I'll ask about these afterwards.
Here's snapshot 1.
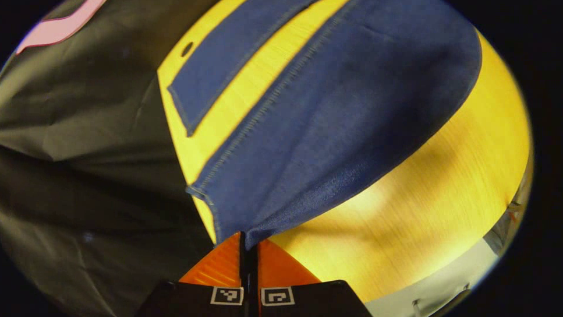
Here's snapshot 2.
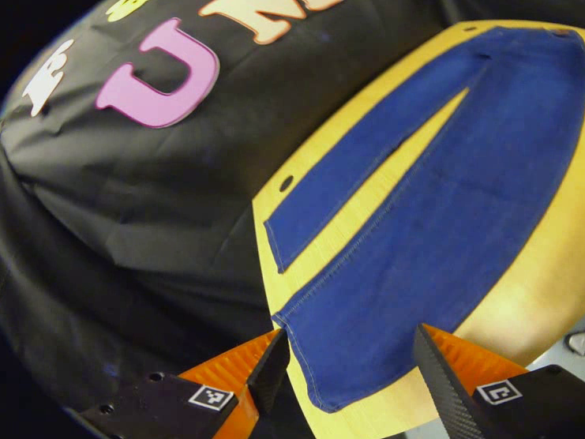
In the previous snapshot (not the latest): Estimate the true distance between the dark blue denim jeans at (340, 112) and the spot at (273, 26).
~8.0 in
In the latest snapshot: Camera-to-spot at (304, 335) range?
~12.5 in
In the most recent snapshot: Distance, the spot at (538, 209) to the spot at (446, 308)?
~5.7 in
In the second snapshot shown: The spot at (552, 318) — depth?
~4.0 in
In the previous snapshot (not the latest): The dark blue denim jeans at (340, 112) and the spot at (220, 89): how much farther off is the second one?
~4.1 in
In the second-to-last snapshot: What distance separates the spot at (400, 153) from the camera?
~5.1 in
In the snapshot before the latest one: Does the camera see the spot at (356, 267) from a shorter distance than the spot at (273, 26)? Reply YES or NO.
YES
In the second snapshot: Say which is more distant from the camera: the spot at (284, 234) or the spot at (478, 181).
the spot at (284, 234)
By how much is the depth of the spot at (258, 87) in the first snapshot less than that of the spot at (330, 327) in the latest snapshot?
2.6 in
